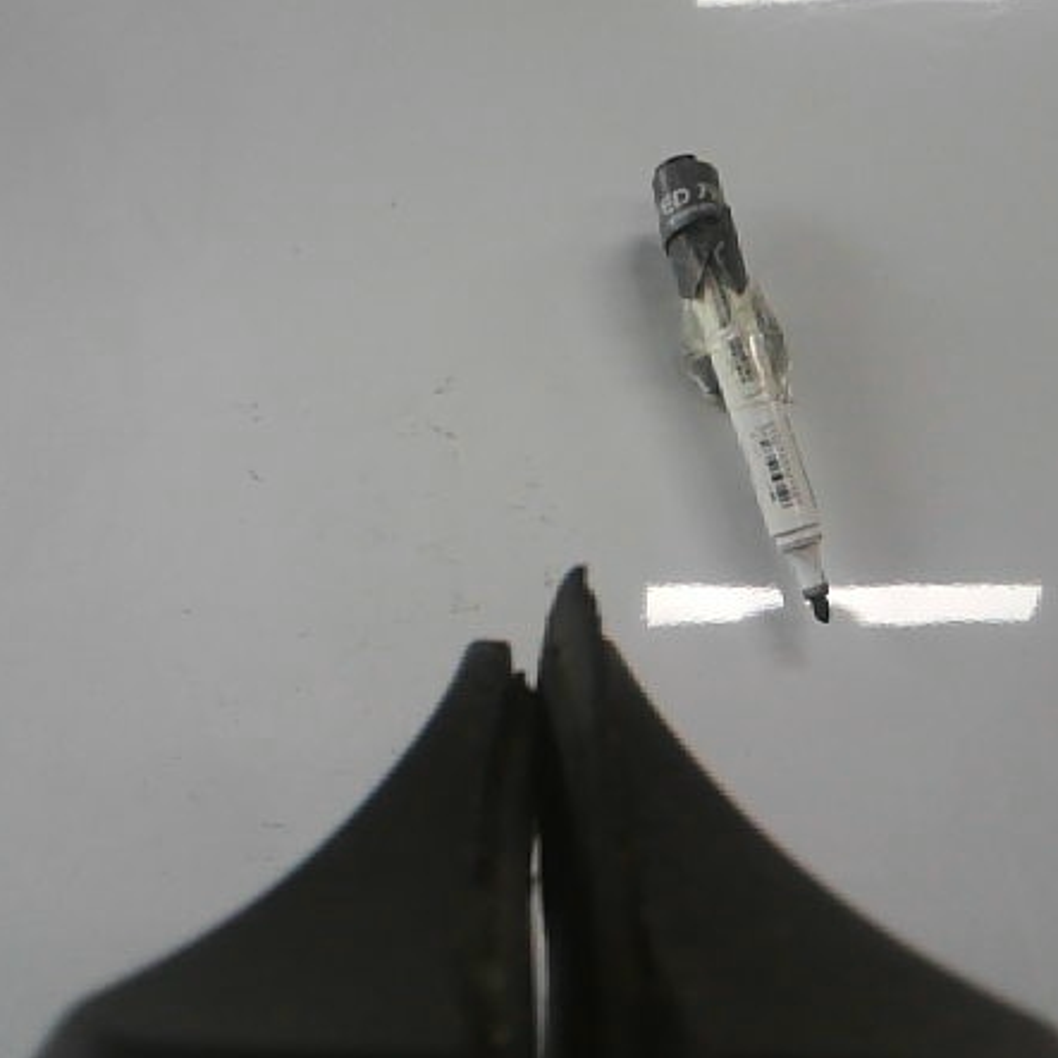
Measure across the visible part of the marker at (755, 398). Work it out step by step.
True size ≈ 11.7 cm
Edges: (661, 168), (818, 552)
Size in the image = √((818 - 661)² + (552 - 168)²) = 415 px
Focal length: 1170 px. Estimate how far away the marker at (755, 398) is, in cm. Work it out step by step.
Depth = focal length × true size / size in the image = 1170 × 11.7 / 415 = 33.0 cm
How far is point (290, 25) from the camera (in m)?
0.38
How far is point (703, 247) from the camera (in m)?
0.33
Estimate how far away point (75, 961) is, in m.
0.32
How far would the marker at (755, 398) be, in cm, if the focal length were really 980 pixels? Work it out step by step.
Depth = focal length × true size / size in the image = 980 × 11.7 / 415 = 27.6 cm
